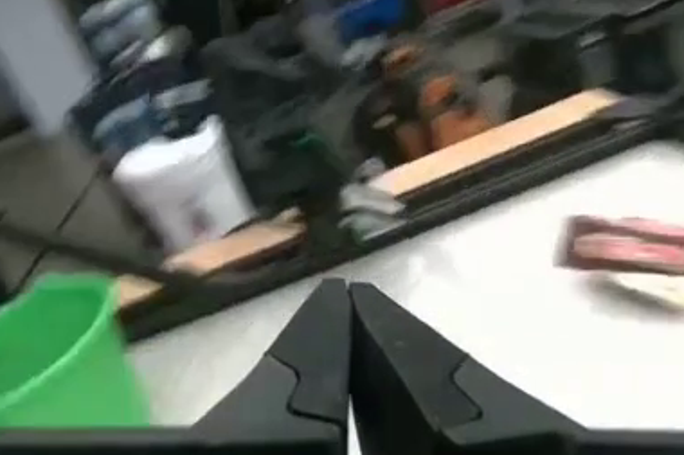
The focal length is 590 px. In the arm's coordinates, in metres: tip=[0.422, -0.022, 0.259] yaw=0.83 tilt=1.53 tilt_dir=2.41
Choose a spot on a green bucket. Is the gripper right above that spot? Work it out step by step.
Green bucket: at (44, 385)
Spot straight below the gripper: below the picture
Error right in the picture ≈ -0.246 m
Error up in the picture ≈ 0.221 m
Picture right, in the arm's axes = (cos(yaw), sin(yaw)) = (cos(0.83), sin(0.83)) = (0.675, 0.738)
Picture up, in the arm's axes = (-sin(yaw), cos(yaw)) = (-0.738, 0.675)
Move = error right * picture right + error up * picture up = -0.246 * (0.675, 0.738) + 0.221 * (-0.738, 0.675) = (-0.329, -0.032) m
Goal = tip + move = (0.422, -0.022) + (-0.329, -0.032) = (0.093, -0.054) m
Length of the move = sqrt((-0.329)^2 + (-0.032)^2) = 0.331 m
Lined up (within 0.02 m)? 0.331 >= 0.02, so no
